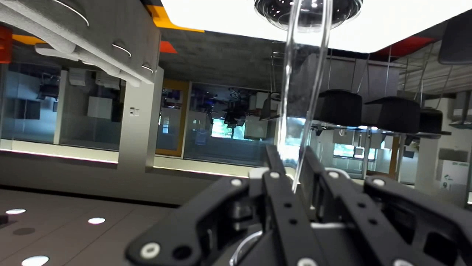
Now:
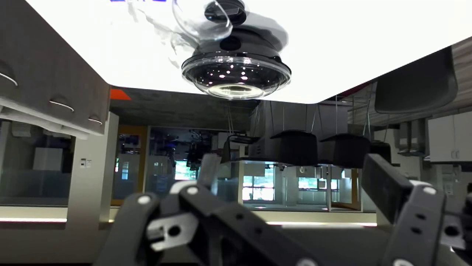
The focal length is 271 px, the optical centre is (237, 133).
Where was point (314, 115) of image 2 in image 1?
[362, 76]
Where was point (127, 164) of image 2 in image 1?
[167, 119]
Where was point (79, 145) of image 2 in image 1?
[129, 94]
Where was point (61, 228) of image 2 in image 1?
[113, 168]
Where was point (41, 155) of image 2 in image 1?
[93, 104]
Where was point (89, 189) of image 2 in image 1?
[137, 136]
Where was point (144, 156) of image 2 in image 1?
[185, 111]
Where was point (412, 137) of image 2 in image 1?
[469, 108]
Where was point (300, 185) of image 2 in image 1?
[335, 152]
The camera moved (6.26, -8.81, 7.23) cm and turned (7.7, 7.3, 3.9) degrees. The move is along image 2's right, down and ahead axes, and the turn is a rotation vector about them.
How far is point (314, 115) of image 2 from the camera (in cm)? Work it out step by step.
In image 1: (362, 76)
Lens distortion: small
With the camera's turn undone = (362, 76) rotated by (-7.7, -7.3, -3.9) degrees = (318, 108)
Parallax in y = 108 − 115 = -7 px, too small to triangulate
Depth ≈ 369.1 cm
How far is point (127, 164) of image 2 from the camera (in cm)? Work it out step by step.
In image 1: (167, 119)
Lens distortion: small
With the camera's turn undone = (167, 119) rotated by (-7.7, -7.3, -3.9) degrees = (129, 162)
Parallax in x = 129 − 127 = 2 px, too small to triangulate
Depth ≈ 609.6 cm
